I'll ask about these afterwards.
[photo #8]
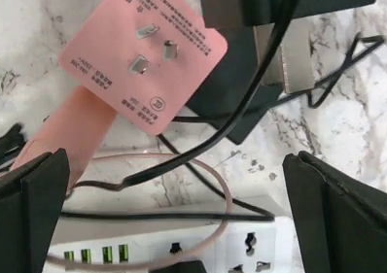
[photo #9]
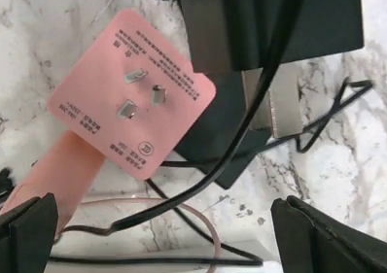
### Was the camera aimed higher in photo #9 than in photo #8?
yes

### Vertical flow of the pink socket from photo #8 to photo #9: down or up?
down

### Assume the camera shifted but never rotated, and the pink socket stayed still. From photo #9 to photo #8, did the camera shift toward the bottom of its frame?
yes

